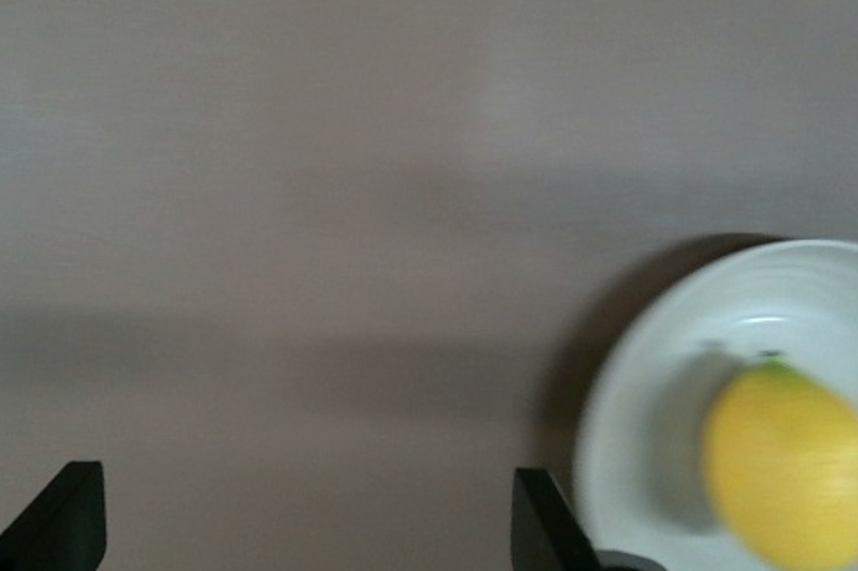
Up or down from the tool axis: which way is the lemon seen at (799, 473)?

It's down.

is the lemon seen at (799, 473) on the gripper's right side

yep

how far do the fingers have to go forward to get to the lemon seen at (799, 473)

Around 9.6 centimeters forward.

